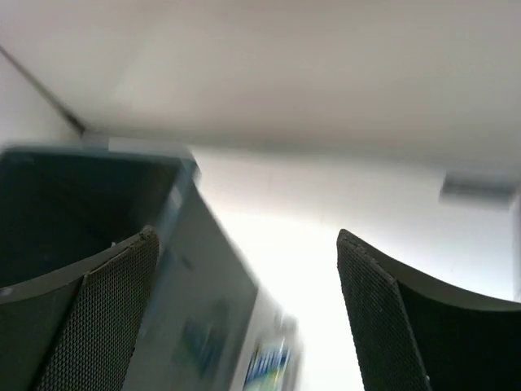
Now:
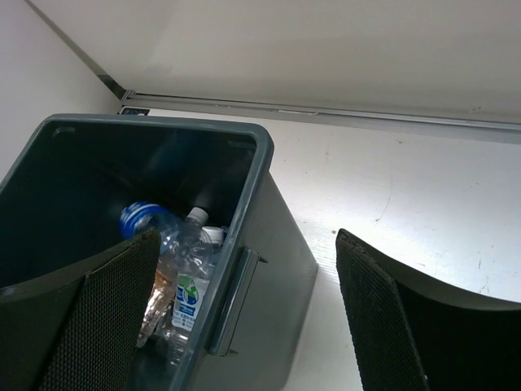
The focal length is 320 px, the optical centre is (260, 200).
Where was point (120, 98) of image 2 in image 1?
[81, 132]
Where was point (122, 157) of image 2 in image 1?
[77, 185]
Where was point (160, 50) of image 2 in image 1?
[120, 90]
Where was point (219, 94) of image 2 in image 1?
[176, 130]
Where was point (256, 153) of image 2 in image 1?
[184, 178]
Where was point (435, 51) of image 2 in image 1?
[350, 99]
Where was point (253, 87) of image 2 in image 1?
[206, 125]
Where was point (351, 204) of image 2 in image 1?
[290, 227]
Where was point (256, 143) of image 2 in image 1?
[185, 170]
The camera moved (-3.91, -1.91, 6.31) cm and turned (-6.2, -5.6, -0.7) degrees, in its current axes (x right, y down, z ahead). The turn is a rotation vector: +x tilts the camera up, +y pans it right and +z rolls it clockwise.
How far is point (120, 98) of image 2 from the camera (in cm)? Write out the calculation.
In image 1: (81, 132)
Lens distortion: small
Corrected for the turn = (81, 132) rotated by (6.2, 5.6, 0.7) degrees = (117, 97)
Parallax in x = 117 - 120 = -3 px, too small to triangulate
Depth by eye ≈ 99.8 cm
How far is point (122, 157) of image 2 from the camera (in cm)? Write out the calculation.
In image 1: (77, 185)
Lens distortion: small
Corrected for the turn = (77, 185) rotated by (6.2, 5.6, 0.7) degrees = (115, 150)
Parallax in x = 115 - 122 = -7 px, too small to triangulate
Depth by eye ≈ 40.8 cm
